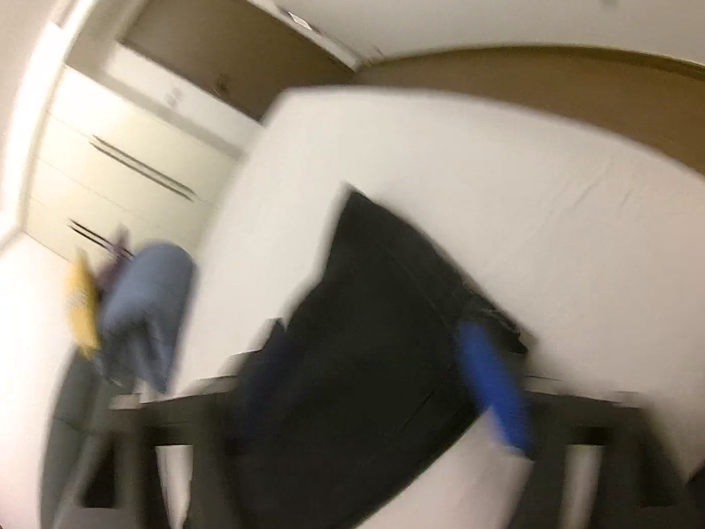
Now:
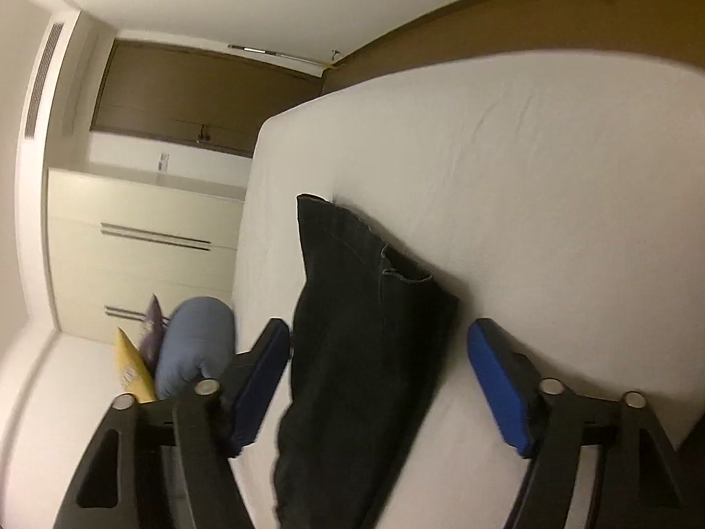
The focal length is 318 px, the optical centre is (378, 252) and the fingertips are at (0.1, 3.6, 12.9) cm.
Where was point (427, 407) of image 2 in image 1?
[460, 434]
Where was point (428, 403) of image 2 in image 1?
[461, 432]
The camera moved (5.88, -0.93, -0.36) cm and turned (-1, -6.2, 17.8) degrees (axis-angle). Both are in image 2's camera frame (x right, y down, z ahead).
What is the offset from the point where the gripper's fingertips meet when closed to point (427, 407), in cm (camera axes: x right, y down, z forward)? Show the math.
Match in image 1: (460, 434)
Lens distortion: too large to triangulate
Depth by eye ≈ 13.4 cm
Right of the camera ≈ 2.3 cm
Down from the camera ≈ 7.2 cm
Offset = (right, down, depth) − fingertips = (2.3, 7.2, 13.4) − (0.1, 3.6, 12.9) = (2.2, 3.6, 0.5) cm
Between the fingers? no
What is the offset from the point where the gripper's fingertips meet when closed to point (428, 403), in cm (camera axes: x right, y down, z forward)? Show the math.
Match in image 1: (461, 432)
Lens distortion: too large to triangulate
Depth by eye ≈ 13.4 cm
Right of the camera ≈ 2.4 cm
Down from the camera ≈ 7.0 cm
Offset = (right, down, depth) − fingertips = (2.4, 7.0, 13.4) − (0.1, 3.6, 12.9) = (2.3, 3.4, 0.5) cm
Between the fingers? no
